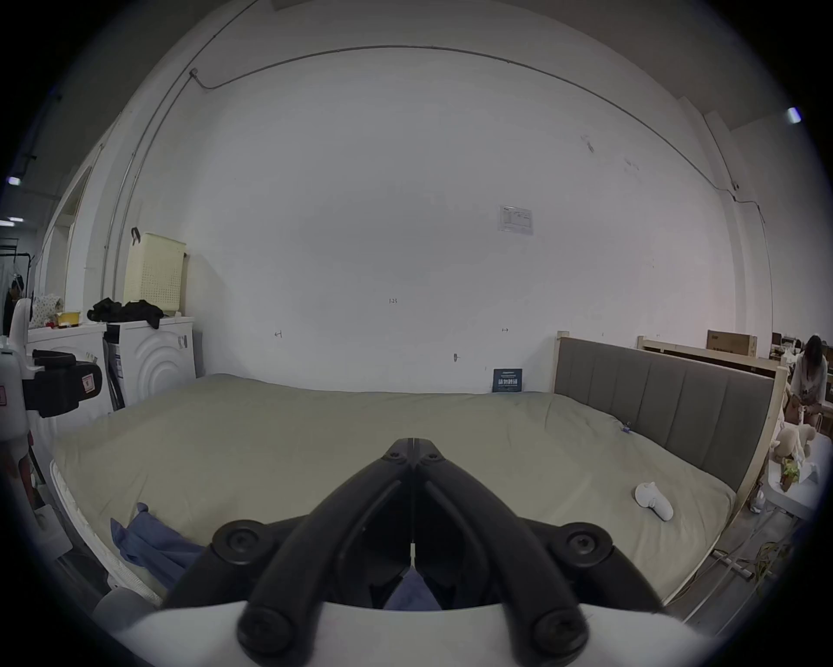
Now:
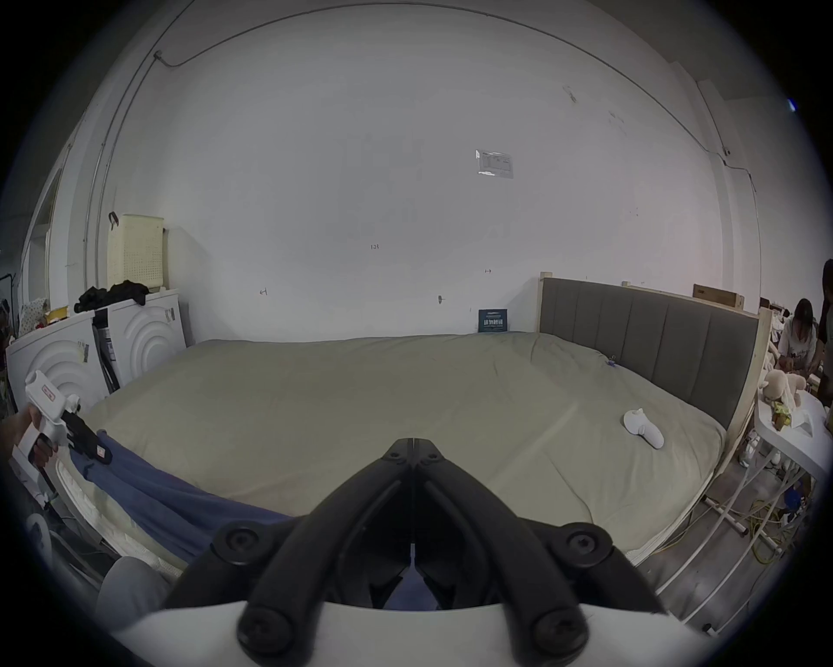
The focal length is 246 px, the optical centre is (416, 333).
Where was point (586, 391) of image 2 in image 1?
[599, 462]
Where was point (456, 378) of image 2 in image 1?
[468, 446]
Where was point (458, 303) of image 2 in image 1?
[473, 362]
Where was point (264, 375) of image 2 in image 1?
[273, 424]
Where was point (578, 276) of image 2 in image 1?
[594, 334]
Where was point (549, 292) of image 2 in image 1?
[565, 352]
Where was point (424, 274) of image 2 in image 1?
[441, 331]
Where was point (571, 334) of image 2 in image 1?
[586, 396]
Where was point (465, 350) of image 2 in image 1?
[480, 411]
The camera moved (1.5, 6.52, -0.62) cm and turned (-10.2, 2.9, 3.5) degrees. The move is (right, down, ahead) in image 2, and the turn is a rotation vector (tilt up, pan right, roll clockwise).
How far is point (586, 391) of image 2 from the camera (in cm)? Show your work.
Same point in image 1: (599, 462)
Lens distortion: too large to triangulate
Estimated depth ≈ 59.3 cm
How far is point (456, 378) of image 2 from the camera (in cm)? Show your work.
Same point in image 1: (468, 446)
Lens distortion: too large to triangulate
Estimated depth ≈ 74.8 cm
